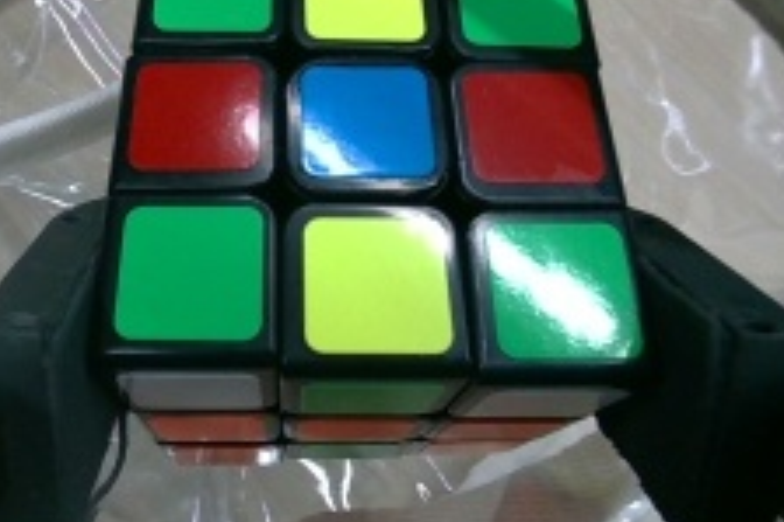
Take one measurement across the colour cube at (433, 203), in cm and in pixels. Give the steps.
Actual size ~ 5.4 cm
Edges: (113, 203), (621, 203)
Size in the image = 621 - 113 = 508 px
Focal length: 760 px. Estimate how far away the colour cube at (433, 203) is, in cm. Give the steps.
Distance from the camera = focal length * actual size / size in the image = 760 * 5.4 / 508 = 8.1 cm
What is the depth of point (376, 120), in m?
0.085
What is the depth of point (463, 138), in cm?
8.4
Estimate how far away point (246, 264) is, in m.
0.077
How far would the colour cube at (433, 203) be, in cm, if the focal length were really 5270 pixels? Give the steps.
Distance from the camera = focal length * actual size / size in the image = 5270 * 5.4 / 508 = 56.0 cm
